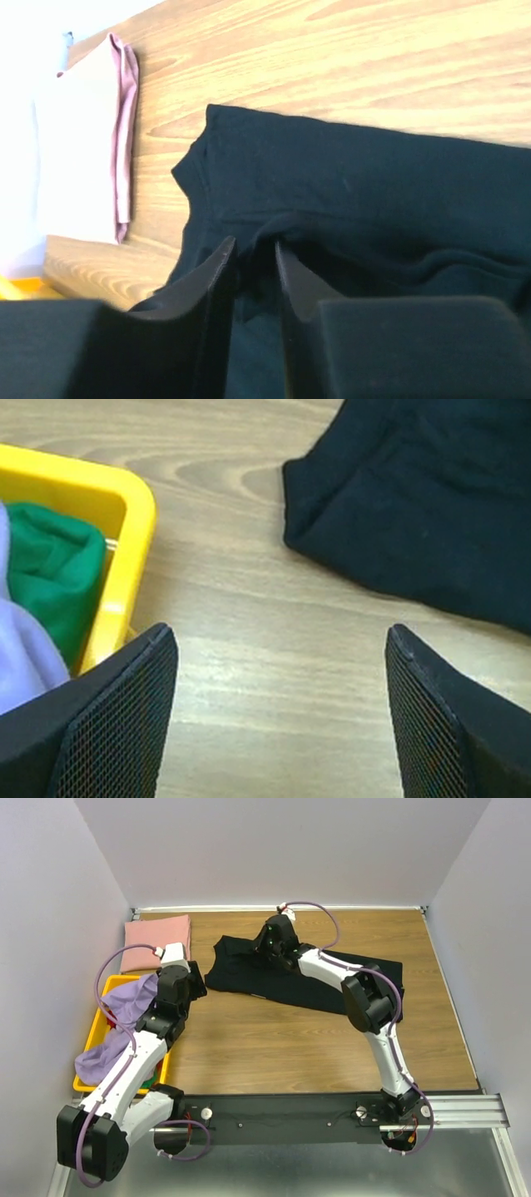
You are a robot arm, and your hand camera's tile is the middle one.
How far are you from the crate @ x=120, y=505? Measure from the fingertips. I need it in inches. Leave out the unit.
6.0
